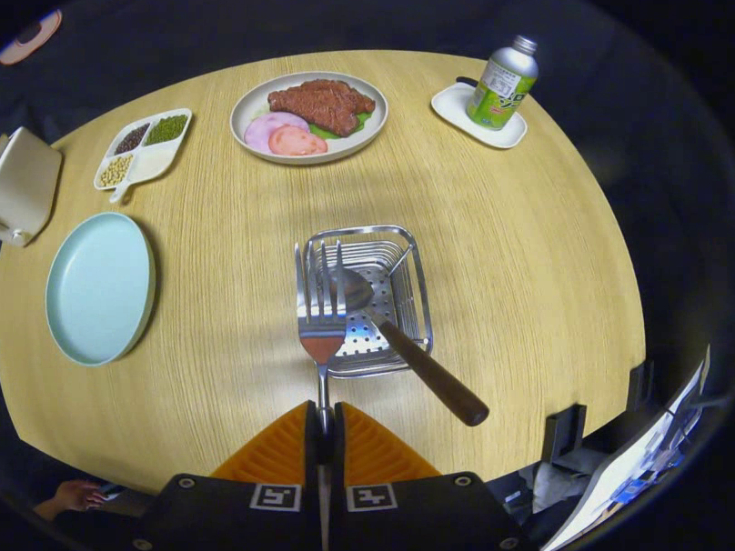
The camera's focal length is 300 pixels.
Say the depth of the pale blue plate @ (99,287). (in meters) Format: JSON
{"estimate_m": 0.258}
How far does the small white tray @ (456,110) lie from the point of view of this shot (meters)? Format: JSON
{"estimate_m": 0.334}
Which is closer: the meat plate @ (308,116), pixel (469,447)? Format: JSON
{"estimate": "pixel (469,447)"}
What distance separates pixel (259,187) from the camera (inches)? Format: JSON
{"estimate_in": 12.1}
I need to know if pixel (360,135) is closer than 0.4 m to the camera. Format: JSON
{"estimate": true}
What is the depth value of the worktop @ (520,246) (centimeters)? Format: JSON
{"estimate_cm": 30.5}
